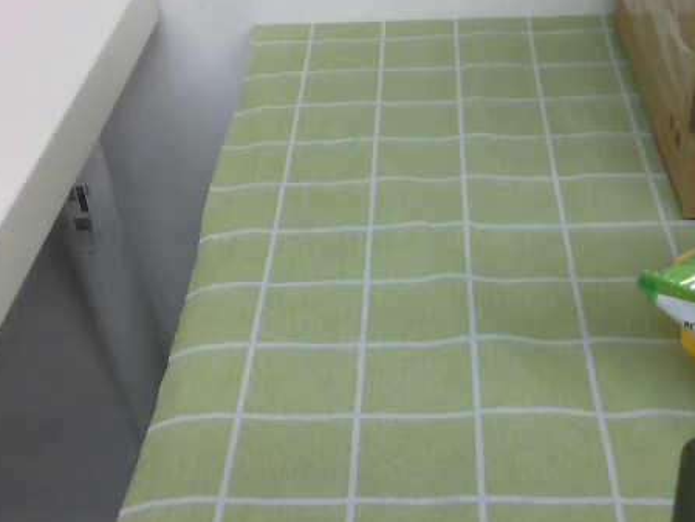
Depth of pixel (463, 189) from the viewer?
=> Roughly 48.8 centimetres.
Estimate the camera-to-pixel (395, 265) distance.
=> 44.5 centimetres, roughly.
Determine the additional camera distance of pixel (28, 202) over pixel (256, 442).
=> Close to 8.0 centimetres.
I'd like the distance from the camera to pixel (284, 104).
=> Maybe 56.8 centimetres.
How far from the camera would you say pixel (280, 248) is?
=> 46.1 centimetres from the camera.
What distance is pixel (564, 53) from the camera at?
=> Maybe 59.0 centimetres.
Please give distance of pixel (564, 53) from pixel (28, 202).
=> Somewhere around 33.6 centimetres.
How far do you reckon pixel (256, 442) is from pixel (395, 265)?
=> Around 11.8 centimetres.
